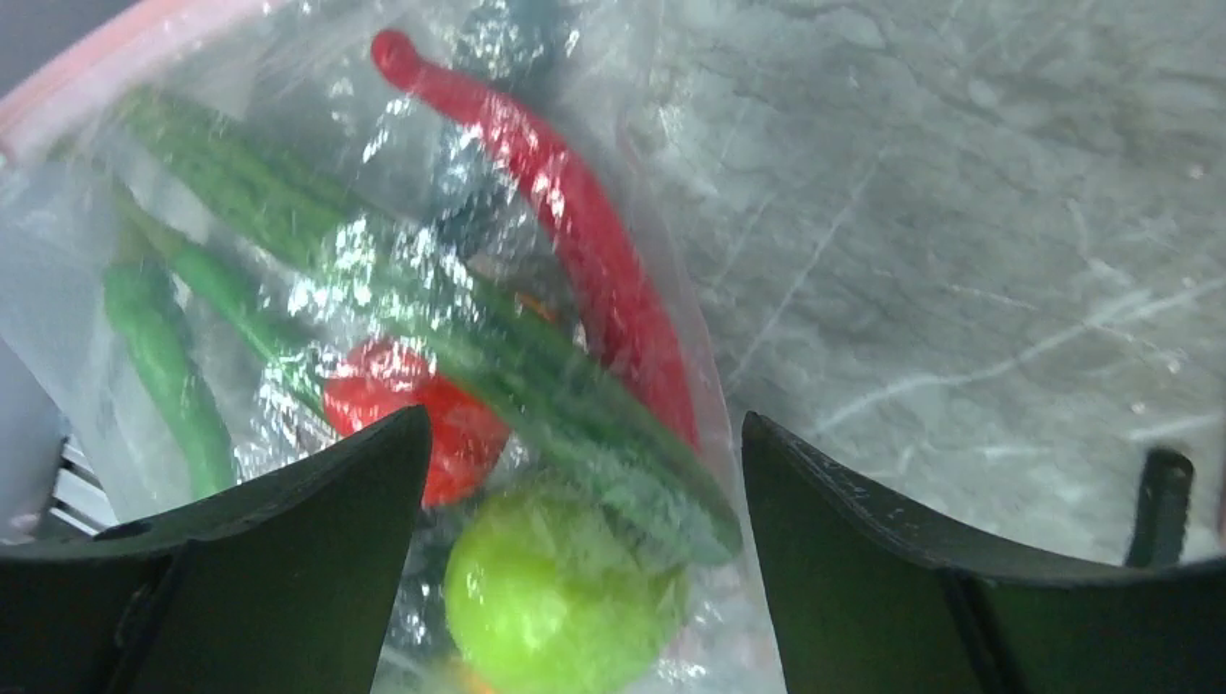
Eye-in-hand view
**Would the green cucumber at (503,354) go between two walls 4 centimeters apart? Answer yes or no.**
yes

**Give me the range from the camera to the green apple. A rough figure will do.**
18 centimeters

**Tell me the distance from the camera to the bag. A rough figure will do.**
18 centimeters

